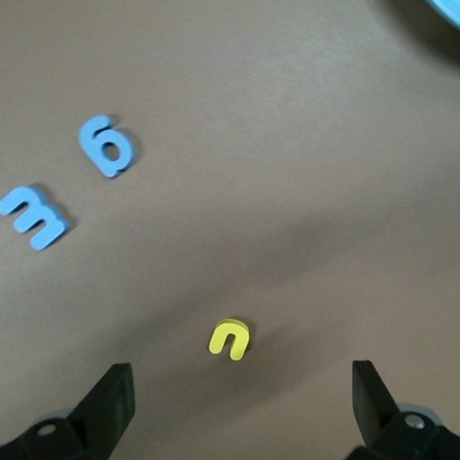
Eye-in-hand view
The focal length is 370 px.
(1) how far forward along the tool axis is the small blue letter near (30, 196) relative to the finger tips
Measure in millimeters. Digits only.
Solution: 64
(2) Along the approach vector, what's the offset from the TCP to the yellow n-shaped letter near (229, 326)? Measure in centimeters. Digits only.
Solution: 7.4
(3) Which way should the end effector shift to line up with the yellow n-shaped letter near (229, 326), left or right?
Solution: left
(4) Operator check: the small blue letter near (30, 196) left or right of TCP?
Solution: left
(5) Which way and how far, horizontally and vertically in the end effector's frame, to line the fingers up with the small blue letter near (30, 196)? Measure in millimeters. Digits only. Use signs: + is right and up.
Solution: [-129, 74]
